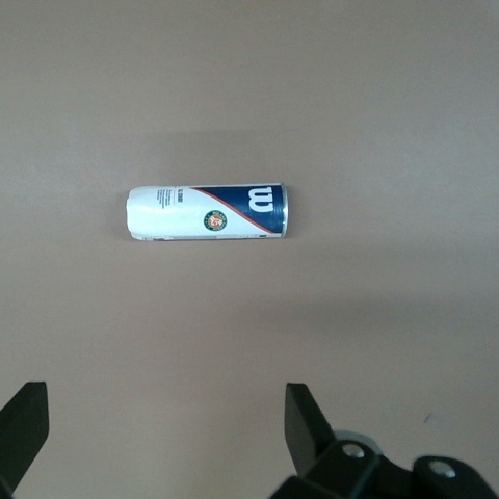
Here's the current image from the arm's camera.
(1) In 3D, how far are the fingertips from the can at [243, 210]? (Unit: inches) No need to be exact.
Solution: Roughly 15 inches
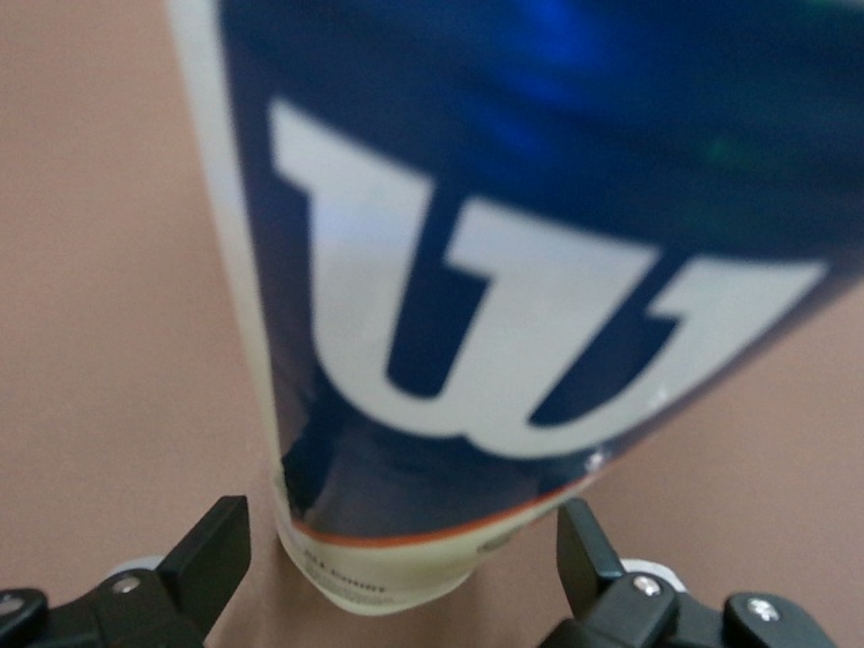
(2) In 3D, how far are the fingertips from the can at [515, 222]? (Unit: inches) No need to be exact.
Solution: Roughly 4 inches
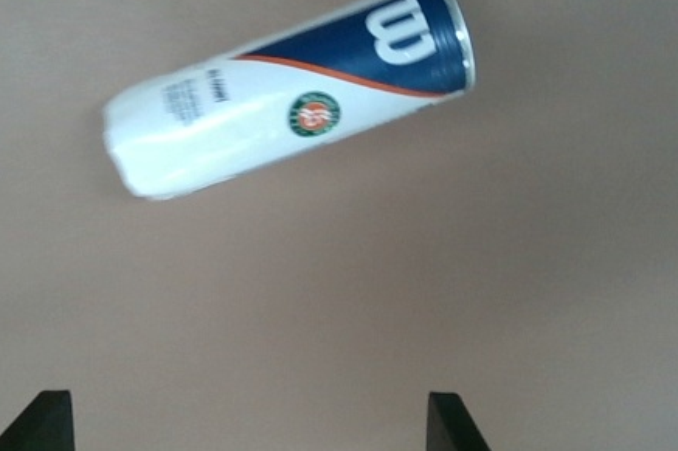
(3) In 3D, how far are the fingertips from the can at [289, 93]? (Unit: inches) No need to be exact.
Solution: Roughly 8 inches
